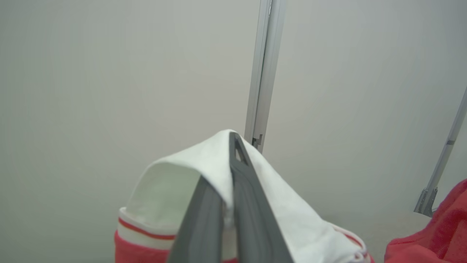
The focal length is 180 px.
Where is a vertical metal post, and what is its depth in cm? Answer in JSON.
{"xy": [262, 72], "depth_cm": 48.9}
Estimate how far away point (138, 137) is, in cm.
43.9
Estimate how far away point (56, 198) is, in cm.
42.2
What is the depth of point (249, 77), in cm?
47.9
